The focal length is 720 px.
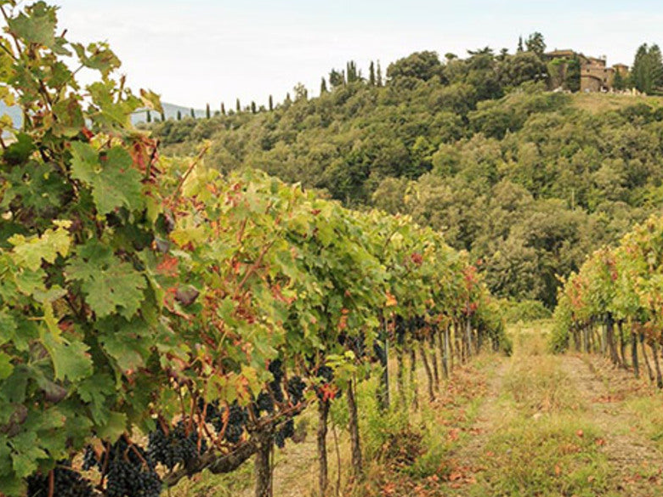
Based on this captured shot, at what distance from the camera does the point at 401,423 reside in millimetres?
10453

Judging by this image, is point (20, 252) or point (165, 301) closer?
point (20, 252)

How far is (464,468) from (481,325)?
73.1 feet

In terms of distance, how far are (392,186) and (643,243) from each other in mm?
58994

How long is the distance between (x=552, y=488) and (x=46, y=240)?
807 centimetres

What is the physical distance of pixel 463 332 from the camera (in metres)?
28.1

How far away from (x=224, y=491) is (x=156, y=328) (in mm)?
7089

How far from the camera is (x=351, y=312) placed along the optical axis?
25.1 feet

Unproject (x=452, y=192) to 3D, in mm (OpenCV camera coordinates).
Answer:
(11171, -5167, 65670)

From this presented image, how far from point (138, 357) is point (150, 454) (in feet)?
4.49

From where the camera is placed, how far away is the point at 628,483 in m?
9.15

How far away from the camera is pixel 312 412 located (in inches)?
546

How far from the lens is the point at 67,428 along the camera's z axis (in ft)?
8.34

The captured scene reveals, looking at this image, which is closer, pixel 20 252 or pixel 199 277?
pixel 20 252

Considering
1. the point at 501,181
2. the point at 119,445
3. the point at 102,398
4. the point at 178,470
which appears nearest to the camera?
the point at 102,398

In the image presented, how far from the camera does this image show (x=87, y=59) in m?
2.46

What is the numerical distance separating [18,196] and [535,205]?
64.1m

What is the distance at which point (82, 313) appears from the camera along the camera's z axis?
2712 mm

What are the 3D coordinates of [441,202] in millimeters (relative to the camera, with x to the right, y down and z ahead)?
(9763, -4065, 63179)

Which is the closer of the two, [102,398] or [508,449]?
[102,398]

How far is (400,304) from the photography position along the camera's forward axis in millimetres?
12661

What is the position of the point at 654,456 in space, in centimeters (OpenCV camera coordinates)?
(491, 317, 1065)

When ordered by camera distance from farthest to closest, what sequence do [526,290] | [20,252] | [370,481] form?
[526,290] > [370,481] > [20,252]
